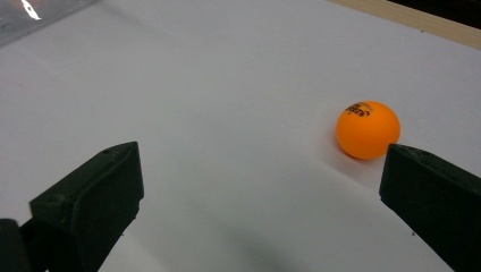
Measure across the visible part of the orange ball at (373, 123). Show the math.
True size ≈ 3.8 cm
Edges: (345, 151), (389, 108)
Apparent size = √((389 − 345)² + (151 − 108)²) = 62 px
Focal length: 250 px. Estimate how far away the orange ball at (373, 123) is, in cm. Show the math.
Distance = focal length × true size ÷ apparent size = 250 × 3.8 ÷ 62 = 15.3 cm
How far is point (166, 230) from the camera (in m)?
0.151
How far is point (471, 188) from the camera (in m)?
0.064
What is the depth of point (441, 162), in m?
0.076
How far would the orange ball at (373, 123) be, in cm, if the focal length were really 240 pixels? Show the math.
Distance = focal length × true size ÷ apparent size = 240 × 3.8 ÷ 62 = 14.7 cm
